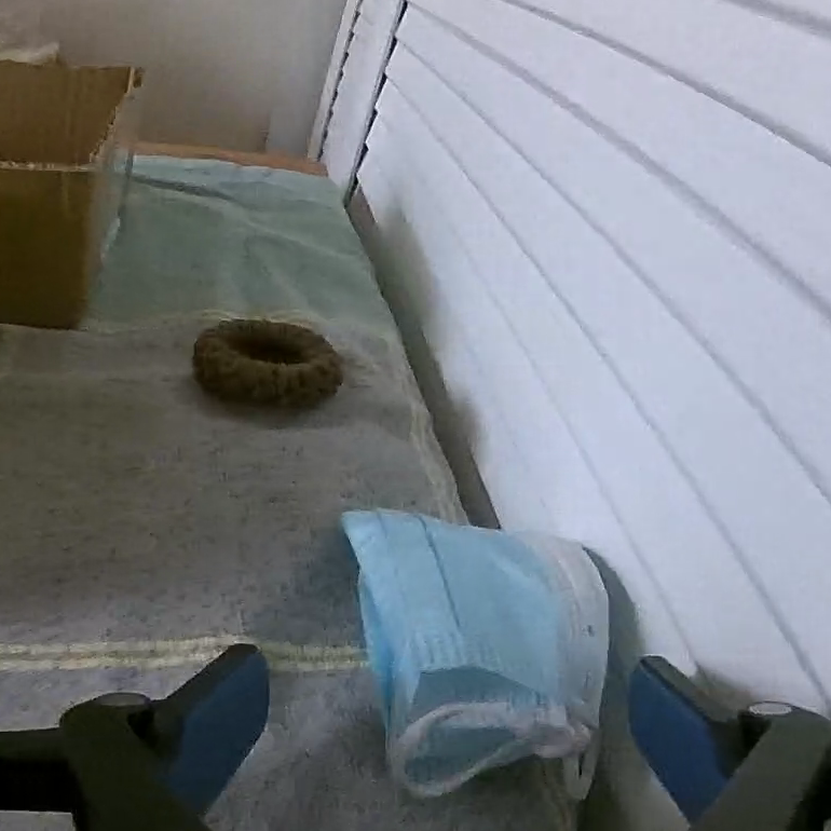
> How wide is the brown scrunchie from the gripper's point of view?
approximately 4.6 cm
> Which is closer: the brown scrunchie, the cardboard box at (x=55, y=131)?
the brown scrunchie
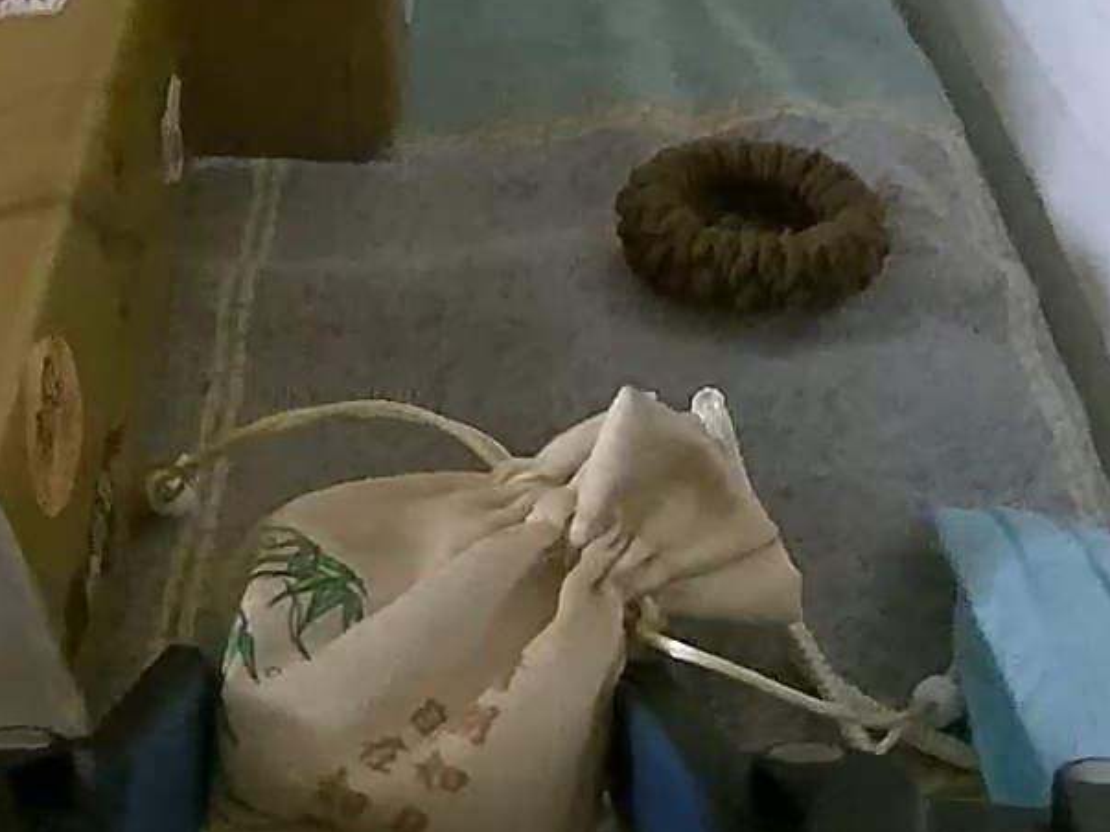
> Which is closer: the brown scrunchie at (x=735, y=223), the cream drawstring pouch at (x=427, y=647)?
the cream drawstring pouch
